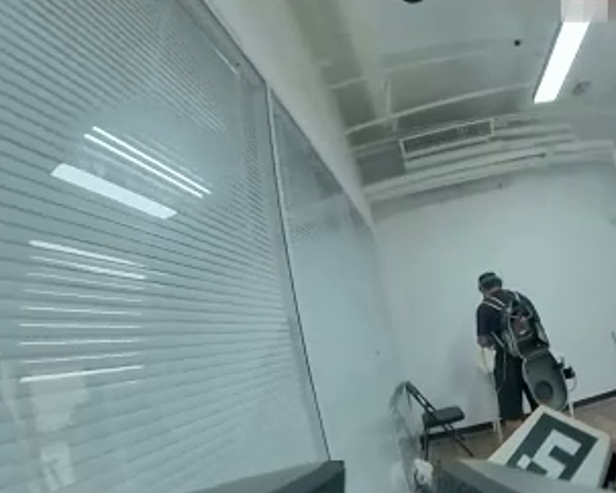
The scene depth at the point at <570, 159> is 2.29 metres.
The scene depth at the point at <353, 84> is 2.50 metres.
Depth-wise, of the point at <362, 53> and the point at <384, 135>, the nearer is the point at <362, 53>.
